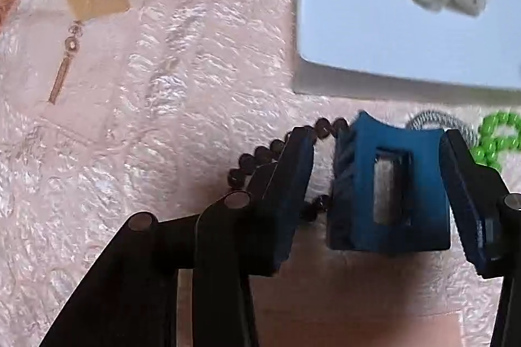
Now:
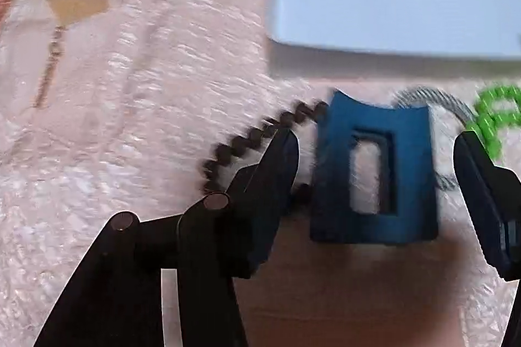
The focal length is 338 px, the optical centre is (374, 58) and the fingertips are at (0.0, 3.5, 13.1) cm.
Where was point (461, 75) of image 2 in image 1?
[468, 101]
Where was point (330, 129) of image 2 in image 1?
[356, 148]
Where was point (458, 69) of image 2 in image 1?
[466, 95]
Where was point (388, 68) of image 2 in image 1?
[403, 90]
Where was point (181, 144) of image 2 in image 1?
[205, 152]
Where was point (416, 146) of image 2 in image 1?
[430, 165]
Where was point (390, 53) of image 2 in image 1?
[406, 77]
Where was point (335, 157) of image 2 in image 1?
[361, 174]
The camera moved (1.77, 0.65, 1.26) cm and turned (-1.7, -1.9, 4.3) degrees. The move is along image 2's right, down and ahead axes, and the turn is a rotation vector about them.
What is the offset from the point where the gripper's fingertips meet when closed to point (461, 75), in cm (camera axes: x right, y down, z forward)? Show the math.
Match in image 1: (468, 101)
Lens distortion: too large to triangulate
Estimated depth ≈ 19.7 cm
Right of the camera = (x − centre x) × depth / focal length = (461 − 374) × 19.7 / 338 = 5.1 cm
Down from the camera = (y − centre y) × depth / focal length = (75 − 58) × 19.7 / 338 = 1.0 cm
Offset = (right, down, depth) − fingertips = (5.1, 1.0, 19.7) − (0.0, 3.5, 13.1) = (5.1, -2.5, 6.6) cm
Between the fingers? no
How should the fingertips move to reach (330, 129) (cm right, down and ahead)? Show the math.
Match in image 1: (356, 148)
Lens distortion: small
Corrected for the turn = (356, 148) rotated by (1.7, 1.9, -4.3) degrees = (374, 138)
Parallax in x = 374 − 330 = 44 px
Pixels from centre = 374 − 374 = 0 px
Depth = (focal length × move right − pixels from centre × move ahead) / parallax = (338 × 1.77 − 0 × 1.26) / 44 = (598.26 − 0) / 44 = 598.26 / 44 = 13.6 cm
Right of the camera = (x − centre x) × depth / focal length = (330 − 374) × 13.6 / 338 = -1.8 cm
Down from the camera = (y − centre y) × depth / focal length = (129 − 58) × 13.6 / 338 = 2.9 cm
Offset = (right, down, depth) − fingertips = (-1.8, 2.9, 13.6) − (0.0, 3.5, 13.1) = (-1.8, -0.6, 0.5) cm
Between the fingers? maybe
